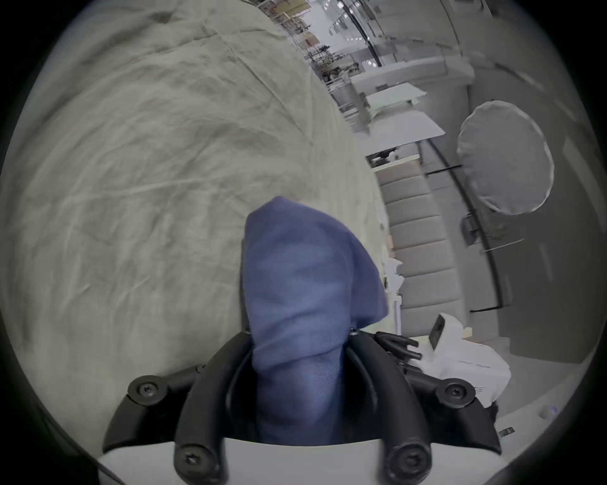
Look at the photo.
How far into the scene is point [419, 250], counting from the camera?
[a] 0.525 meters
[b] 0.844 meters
b
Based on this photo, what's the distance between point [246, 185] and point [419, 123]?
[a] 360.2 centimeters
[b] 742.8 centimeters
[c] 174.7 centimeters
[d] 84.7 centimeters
a
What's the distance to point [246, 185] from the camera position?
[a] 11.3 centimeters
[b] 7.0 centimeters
a
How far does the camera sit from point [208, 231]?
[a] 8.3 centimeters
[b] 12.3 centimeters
a
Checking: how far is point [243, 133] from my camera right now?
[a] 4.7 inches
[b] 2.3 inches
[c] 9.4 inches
a
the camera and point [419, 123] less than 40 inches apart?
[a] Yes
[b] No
b
